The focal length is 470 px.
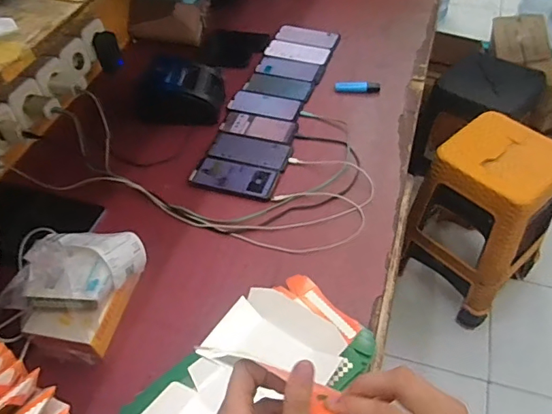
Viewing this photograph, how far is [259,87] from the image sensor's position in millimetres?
1146

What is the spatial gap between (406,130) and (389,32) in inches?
16.05

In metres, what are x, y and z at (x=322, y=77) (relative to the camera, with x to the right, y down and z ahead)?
(0.118, -0.324, 1.170)

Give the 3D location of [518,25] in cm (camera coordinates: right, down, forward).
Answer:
(113.7, -85.0, 218.1)

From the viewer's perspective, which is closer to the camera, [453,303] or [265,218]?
[265,218]

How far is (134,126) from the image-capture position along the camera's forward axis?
1060 millimetres

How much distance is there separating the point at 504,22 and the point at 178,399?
233.9 cm

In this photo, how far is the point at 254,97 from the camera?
3.684ft

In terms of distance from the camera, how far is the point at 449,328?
162.6cm

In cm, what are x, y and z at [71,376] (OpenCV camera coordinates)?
(-31.4, 26.0, 71.5)

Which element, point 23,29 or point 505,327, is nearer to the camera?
point 23,29

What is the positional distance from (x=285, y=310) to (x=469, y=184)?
808mm

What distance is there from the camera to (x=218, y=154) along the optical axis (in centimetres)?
98.6

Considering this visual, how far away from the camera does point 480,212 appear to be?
129.2cm

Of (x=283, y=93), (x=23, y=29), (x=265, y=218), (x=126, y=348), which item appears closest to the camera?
(x=23, y=29)

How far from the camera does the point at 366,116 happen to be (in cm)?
107.3

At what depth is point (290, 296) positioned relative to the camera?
0.730 meters

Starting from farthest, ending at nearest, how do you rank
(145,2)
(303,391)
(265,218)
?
1. (145,2)
2. (265,218)
3. (303,391)

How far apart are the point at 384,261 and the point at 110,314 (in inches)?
17.66

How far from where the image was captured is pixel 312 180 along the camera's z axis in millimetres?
923

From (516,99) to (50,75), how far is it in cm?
137.3

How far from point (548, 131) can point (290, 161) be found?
163.6 centimetres

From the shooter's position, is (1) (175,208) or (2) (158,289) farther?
(1) (175,208)
